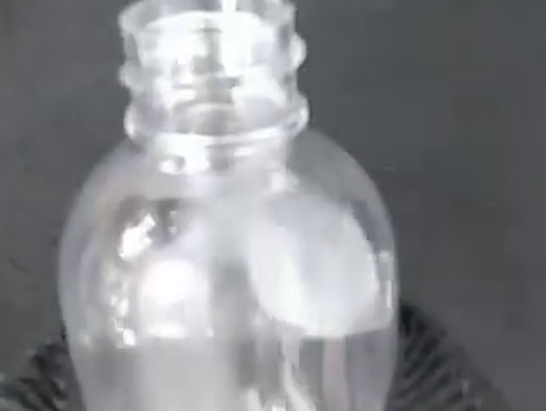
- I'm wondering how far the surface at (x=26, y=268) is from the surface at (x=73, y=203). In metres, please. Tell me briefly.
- Looks like 0.021 meters.
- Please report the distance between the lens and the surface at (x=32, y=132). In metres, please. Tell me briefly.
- About 0.169 meters from the camera.
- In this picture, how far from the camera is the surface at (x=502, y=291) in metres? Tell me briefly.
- About 0.192 meters from the camera.
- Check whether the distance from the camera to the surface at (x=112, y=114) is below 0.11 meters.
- no
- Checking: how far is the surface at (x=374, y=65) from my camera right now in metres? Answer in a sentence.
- It's 0.168 meters away.
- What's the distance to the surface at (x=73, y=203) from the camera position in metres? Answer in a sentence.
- It's 0.176 meters away.
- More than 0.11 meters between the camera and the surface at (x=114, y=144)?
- yes
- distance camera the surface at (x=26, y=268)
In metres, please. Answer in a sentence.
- I'd say 0.181 meters.
